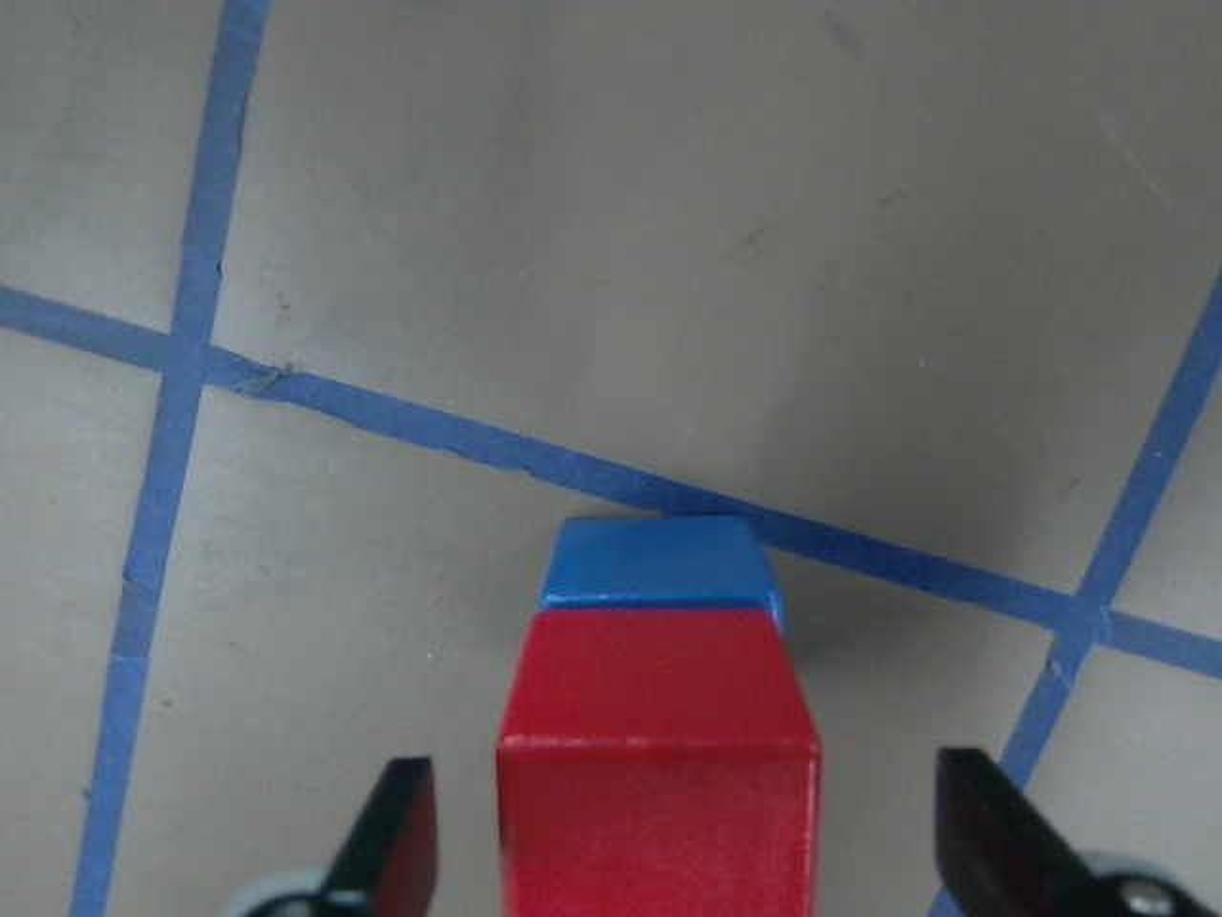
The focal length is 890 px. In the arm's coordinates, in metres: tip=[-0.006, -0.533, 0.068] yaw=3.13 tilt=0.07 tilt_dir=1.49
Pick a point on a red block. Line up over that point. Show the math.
Red block: at (659, 767)
Where the gripper would land: (680, 780)
Offset right in the image ~ -0.004 m
Offset up in the image ~ 0.017 m
Image right, in the arm's axes = (cos(yaw), sin(yaw)) = (cos(3.13), sin(3.13)) = (-1.000, 0.012)
Image up, in the arm's axes = (-sin(yaw), cos(yaw)) = (-0.012, -1.000)
Move = offset right * image right + offset up * image up = -0.004 * (-1.000, 0.012) + 0.017 * (-0.012, -1.000) = (0.004, -0.017) m
New position = tip + move = (-0.006, -0.533) + (0.004, -0.017) = (-0.002, -0.550) m
Distance to move = sqrt(0.004**2 + (-0.017)**2) = 0.017 m
Already lined up (within 0.02 m)? 0.017 < 0.02, so yes
